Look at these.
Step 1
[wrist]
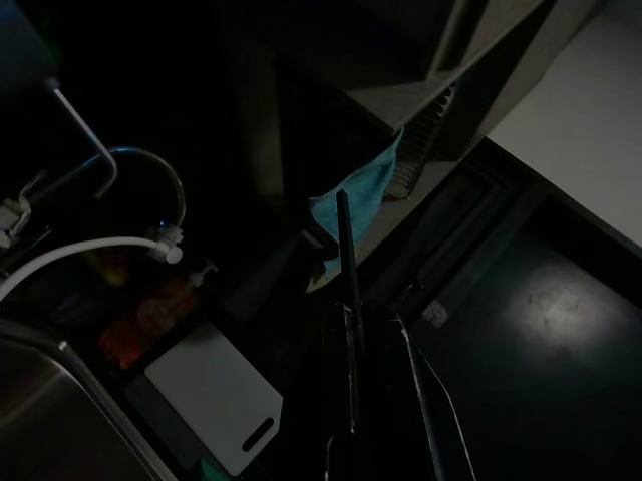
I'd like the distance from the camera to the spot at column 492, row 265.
Close to 106.9 centimetres.
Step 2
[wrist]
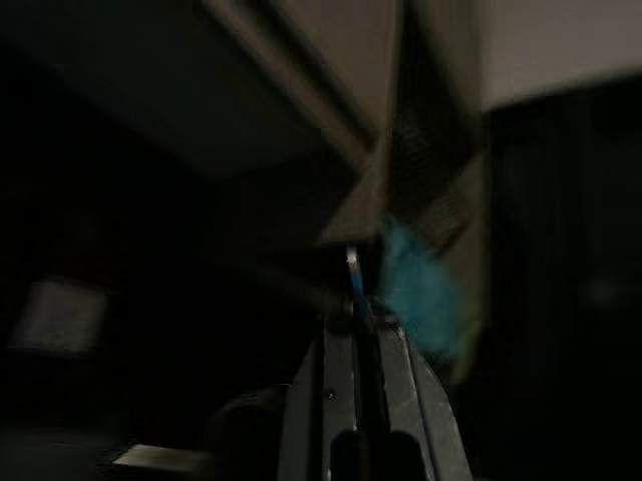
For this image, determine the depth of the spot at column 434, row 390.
Roughly 7.8 centimetres from the viewpoint.
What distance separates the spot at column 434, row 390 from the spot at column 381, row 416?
Somewhere around 1.1 centimetres.
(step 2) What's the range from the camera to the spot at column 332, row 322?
About 9.5 centimetres from the camera.
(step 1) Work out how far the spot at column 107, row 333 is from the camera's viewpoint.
It's roughly 74.5 centimetres from the lens.
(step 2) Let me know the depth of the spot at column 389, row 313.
Its depth is about 9.7 centimetres.
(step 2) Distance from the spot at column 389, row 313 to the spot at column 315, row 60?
My estimate is 32.0 centimetres.
